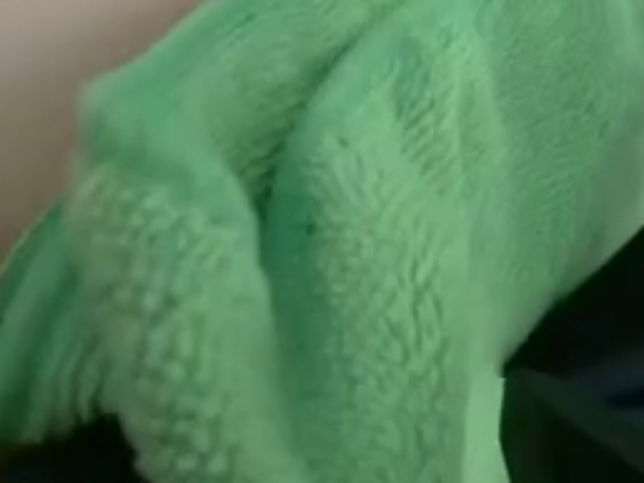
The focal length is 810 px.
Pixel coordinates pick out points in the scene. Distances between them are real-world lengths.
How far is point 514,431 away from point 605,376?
0.051 metres

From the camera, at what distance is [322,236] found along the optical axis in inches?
3.93

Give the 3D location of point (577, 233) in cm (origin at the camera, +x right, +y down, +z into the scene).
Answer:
(4.7, -0.1, 15.7)

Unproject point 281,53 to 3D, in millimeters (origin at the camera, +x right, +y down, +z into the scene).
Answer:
(-5, -24, 105)

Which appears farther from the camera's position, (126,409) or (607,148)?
(607,148)

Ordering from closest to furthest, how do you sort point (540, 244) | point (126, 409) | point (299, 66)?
point (126, 409) < point (299, 66) < point (540, 244)

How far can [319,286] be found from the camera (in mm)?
99

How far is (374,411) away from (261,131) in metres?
0.037

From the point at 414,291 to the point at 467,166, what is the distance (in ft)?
0.088

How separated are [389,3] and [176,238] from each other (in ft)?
0.189

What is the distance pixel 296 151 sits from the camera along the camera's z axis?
0.336 ft

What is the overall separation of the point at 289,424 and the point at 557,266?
7.8cm

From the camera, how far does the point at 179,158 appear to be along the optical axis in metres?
0.083

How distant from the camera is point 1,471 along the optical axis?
0.234ft

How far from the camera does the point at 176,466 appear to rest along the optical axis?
79 millimetres

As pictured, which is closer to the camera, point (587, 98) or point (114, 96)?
point (114, 96)

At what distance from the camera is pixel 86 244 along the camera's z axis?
3.08 inches

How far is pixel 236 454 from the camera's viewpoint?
0.268ft

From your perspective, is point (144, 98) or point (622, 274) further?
point (622, 274)

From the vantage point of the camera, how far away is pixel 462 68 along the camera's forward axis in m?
0.122

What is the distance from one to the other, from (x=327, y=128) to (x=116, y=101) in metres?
0.030

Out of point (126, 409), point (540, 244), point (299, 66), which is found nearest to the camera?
point (126, 409)

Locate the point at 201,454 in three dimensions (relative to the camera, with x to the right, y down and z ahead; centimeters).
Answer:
(-1.2, 2.1, 8.0)
